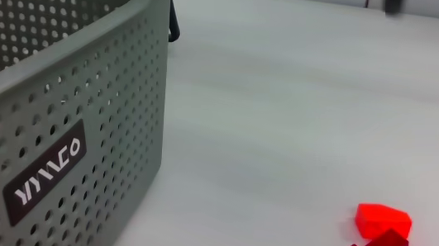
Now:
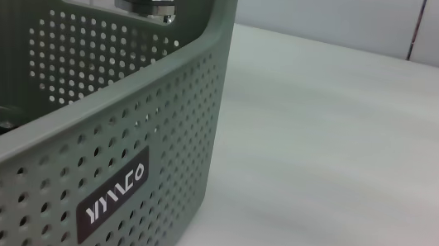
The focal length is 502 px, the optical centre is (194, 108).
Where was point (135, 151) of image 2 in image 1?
[66, 126]
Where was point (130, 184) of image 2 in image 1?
[65, 160]
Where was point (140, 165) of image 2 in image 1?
[75, 140]
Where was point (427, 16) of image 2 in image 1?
out of view
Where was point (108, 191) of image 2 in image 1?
[39, 170]
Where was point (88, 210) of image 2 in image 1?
[17, 191]
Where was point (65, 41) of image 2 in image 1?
[4, 17]
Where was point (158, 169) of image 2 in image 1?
[98, 142]
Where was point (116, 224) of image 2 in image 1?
[55, 203]
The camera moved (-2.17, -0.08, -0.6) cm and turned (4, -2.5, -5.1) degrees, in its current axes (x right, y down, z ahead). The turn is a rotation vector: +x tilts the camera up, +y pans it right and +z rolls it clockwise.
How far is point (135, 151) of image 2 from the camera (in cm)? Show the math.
Same point in image 1: (66, 126)
Lens distortion: small
Without the rotation = (66, 126) rotated by (-4, 2.5, 5.1) degrees = (86, 150)
Shift in x = 86 - 135 = -49 px
Pixels from centre = 86 - 194 = -108 px
Depth = (focal length * move right - pixels from centre * move ahead) / shift = (502 * (-2.17) - (-108) * (-0.6)) / (-49) = (-1089.34 - 64.8) / (-49) = -1154.14 / (-49) = 23.6 cm
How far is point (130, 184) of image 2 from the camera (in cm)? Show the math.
Same point in image 1: (65, 160)
Lens distortion: small
Without the rotation = (65, 160) rotated by (-4, 2.5, 5.1) degrees = (81, 184)
Shift in x = 81 - 130 = -49 px
Pixels from centre = 81 - 194 = -113 px
Depth = (focal length * move right - pixels from centre * move ahead) / shift = (502 * (-2.17) - (-113) * (-0.6)) / (-49) = (-1089.34 - 67.8) / (-49) = -1157.14 / (-49) = 23.6 cm
